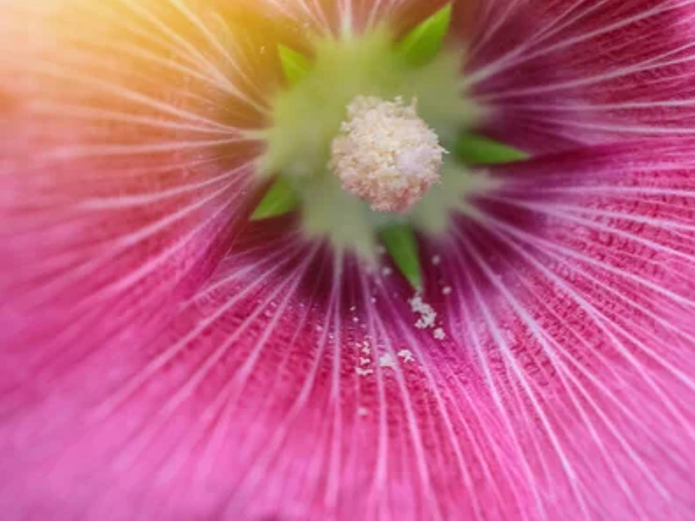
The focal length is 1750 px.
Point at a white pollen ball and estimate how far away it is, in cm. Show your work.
Location: (386, 154)
Endpoints: (352, 99), (416, 201)
Apparent size = √((416 - 352)² + (201 - 99)²) = 120 px
True size ≈ 1.0 cm
Distance from the camera = focal length × true size / apparent size = 1750 × 1.0 / 120 = 14.6 cm
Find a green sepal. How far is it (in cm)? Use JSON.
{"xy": [484, 150], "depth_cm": 16.1}
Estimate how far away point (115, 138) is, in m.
0.125
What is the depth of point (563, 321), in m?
0.147
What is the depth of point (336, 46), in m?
0.151
